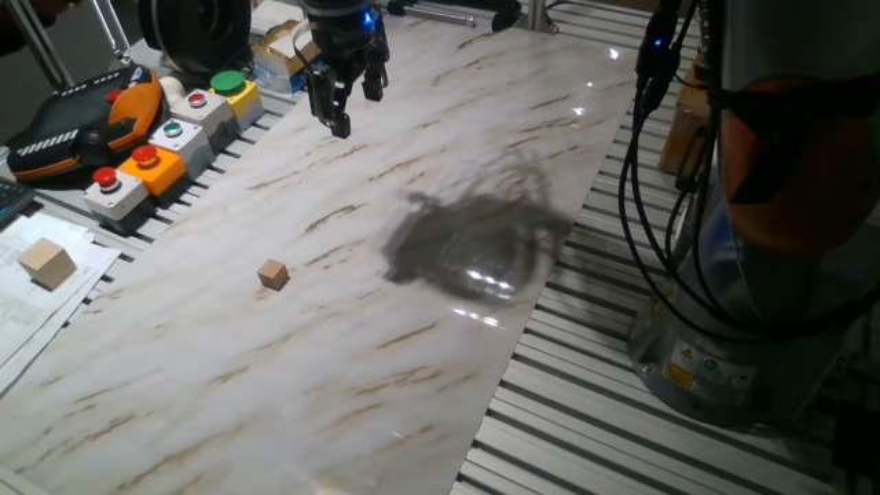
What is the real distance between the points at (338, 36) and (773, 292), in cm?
54.6
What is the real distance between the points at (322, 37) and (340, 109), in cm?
8.9
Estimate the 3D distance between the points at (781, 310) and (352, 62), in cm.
55.3
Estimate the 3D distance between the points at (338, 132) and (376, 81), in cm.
9.8
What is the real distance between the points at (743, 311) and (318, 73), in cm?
53.7
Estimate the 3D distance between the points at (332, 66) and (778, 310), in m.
0.56
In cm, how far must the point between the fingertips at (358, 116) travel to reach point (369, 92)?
4.4
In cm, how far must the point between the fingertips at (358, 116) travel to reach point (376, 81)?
5.2
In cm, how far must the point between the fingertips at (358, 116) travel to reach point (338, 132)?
5.6
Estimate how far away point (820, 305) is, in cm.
66.5
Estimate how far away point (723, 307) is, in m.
0.67
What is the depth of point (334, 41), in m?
0.73
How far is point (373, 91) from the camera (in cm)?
86.4
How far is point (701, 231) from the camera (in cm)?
69.9
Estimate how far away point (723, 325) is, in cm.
67.2
